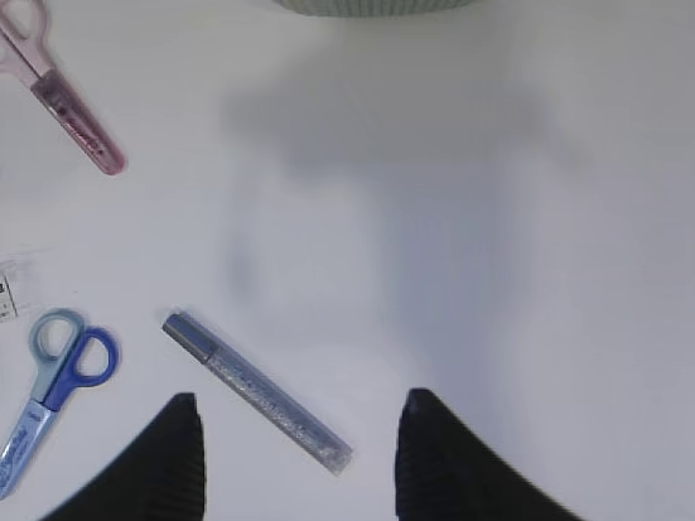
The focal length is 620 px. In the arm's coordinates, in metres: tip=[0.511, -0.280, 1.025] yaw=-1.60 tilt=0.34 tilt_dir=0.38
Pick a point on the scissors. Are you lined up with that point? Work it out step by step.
Scissors: at (61, 377)
Spot straight below the gripper: (345, 277)
Offset right in the picture ≈ -0.166 m
Offset up in the picture ≈ -0.060 m
Picture right, in the arm's axes = (cos(yaw), sin(yaw)) = (cos(-1.60), sin(-1.60)) = (-0.029, -1.000)
Picture up, in the arm's axes = (-sin(yaw), cos(yaw)) = (1.000, -0.029)
Move = offset right × picture right + offset up × picture up = -0.166 × (-0.029, -1.000) + (-0.060) × (1.000, -0.029) = (-0.055, 0.168) m
Target = tip + move = (0.511, -0.280) + (-0.055, 0.168) = (0.456, -0.112) m
Length of the move = √((-0.055)² + 0.168²) = 0.177 m
Lined up (within 0.02 m)? 0.177 ≥ 0.02, so no
